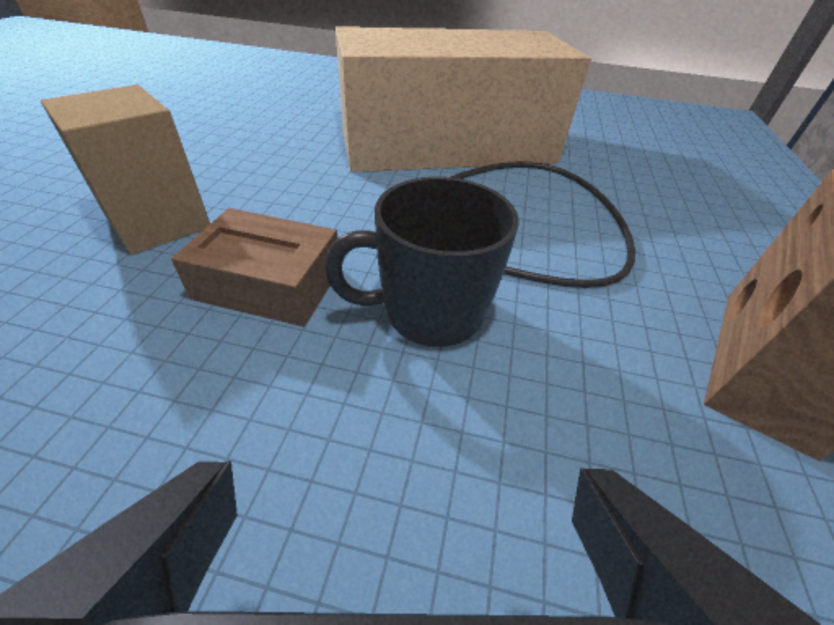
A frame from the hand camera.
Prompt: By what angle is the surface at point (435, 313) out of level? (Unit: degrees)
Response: about 84°

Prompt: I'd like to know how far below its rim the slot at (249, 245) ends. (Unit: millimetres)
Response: about 5 millimetres

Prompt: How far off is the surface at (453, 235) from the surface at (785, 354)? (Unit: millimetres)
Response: about 192 millimetres

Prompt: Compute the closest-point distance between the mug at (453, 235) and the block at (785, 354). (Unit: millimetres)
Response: about 134 millimetres

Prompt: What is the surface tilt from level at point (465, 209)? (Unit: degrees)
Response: about 88°

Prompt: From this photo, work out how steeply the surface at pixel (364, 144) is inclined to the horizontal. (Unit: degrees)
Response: about 90°

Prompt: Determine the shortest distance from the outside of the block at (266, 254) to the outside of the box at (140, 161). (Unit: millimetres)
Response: about 39 millimetres

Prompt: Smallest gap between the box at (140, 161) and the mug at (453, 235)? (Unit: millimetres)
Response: about 153 millimetres

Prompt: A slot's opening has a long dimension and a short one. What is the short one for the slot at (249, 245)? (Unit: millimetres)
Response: about 25 millimetres

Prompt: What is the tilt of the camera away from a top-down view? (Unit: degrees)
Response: about 45°

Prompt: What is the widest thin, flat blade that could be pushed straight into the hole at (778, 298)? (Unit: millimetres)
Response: about 34 millimetres

